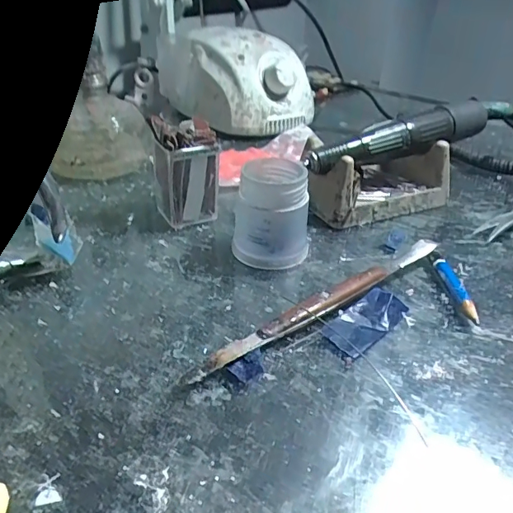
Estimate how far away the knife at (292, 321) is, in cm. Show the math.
Edge pixels: (183, 377), (437, 245)
Real size across the line of sight ≈ 14.3 cm
Size in pixels = √((437 − 183)² + (377 − 245)²) = 286 px
Focal length ≈ 470 px
Distance from the camera = focal length × real size ÷ size in pixels = 470 × 14.3 ÷ 286 = 23.5 cm
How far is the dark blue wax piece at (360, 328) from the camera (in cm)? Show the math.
Edge pixels: (334, 347), (395, 296)
Real size across the line of sight ≈ 3.9 cm
Size in pixels = √((395 − 334)² + (347 − 296)²) = 80 px
Distance from the camera = focal length × real size ÷ size in pixels = 470 × 3.9 ÷ 80 = 22.9 cm
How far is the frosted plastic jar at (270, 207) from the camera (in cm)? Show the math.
Edge pixels: (270, 158), (270, 269)
Real size across the line of sight ≈ 6.3 cm
Size in pixels = 269 − 158 = 111 px
Distance from the camera = focal length × real size ÷ size in pixels = 470 × 6.3 ÷ 111 = 26.7 cm
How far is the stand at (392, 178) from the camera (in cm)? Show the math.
Edge pixels: (310, 198), (450, 175)
Real size across the line of sight ≈ 9.9 cm
Size in pixels = √((450 − 310)² + (198 − 175)²) = 142 px
Distance from the camera = focal length × real size ÷ size in pixels = 470 × 9.9 ÷ 142 = 32.8 cm
